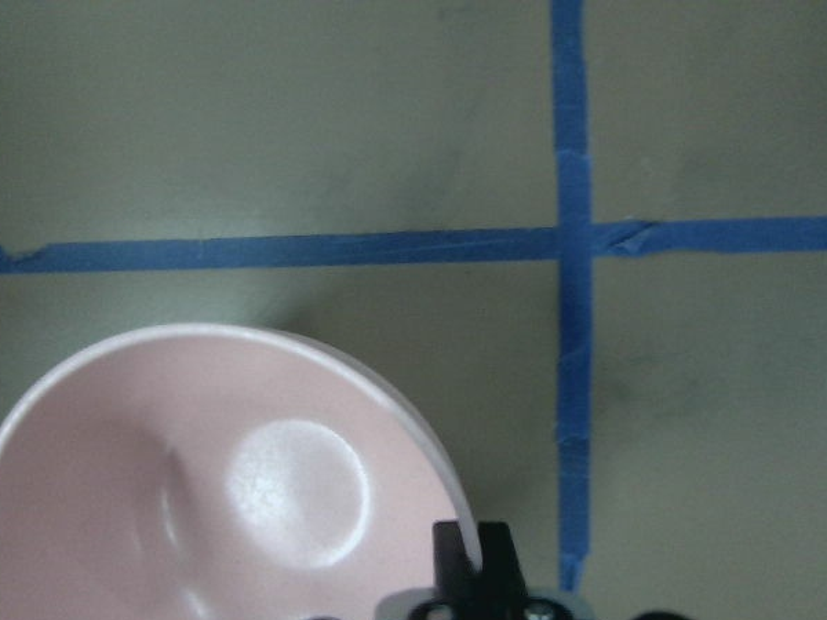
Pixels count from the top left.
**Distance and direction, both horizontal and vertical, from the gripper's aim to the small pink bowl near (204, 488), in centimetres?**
7.6 cm to the left and 1.0 cm up to line up with the small pink bowl.

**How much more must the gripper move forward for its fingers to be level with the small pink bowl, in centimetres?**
2.5 cm from the fingertips.

